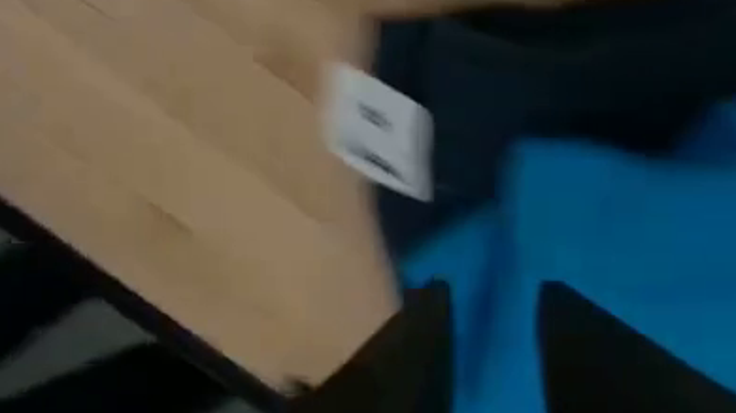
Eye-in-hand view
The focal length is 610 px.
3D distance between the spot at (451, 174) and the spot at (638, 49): 7.1 cm.
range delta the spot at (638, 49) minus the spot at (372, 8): -4.7 cm.
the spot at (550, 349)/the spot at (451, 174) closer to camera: The spot at (550, 349).
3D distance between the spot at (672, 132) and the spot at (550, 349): 10.6 cm.
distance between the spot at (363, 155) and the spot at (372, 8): 5.5 cm.
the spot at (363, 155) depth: 23.8 cm.
